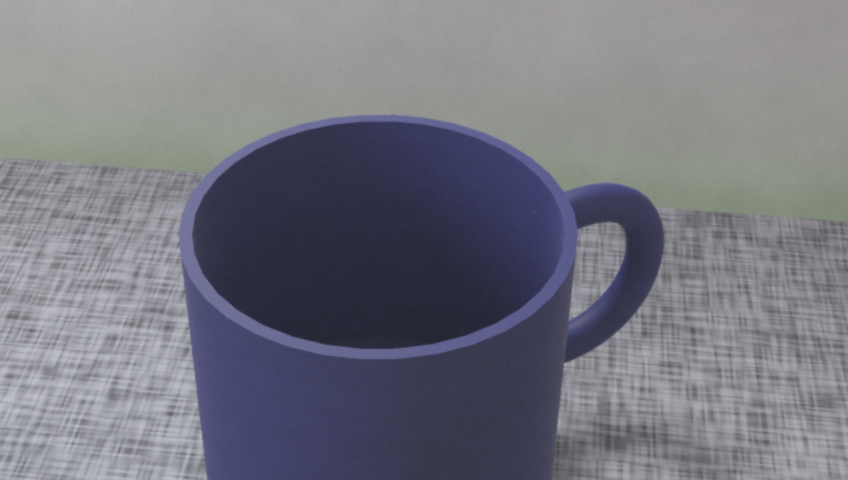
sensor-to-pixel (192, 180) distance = 467 mm.
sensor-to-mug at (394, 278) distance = 384 mm.
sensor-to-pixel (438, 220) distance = 368 mm.
